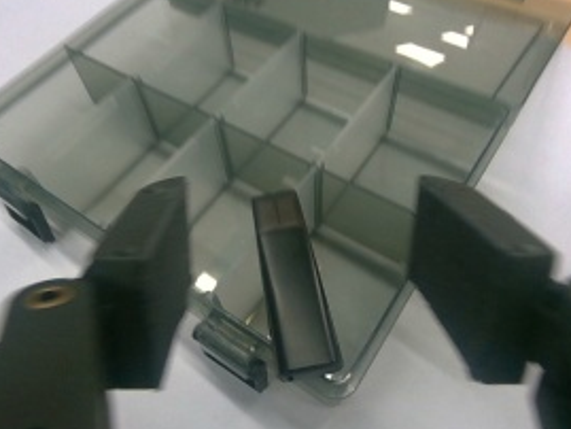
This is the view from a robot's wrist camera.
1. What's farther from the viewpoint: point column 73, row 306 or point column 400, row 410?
point column 400, row 410
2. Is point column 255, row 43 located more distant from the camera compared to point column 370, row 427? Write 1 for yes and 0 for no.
1
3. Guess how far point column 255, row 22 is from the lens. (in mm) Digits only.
227
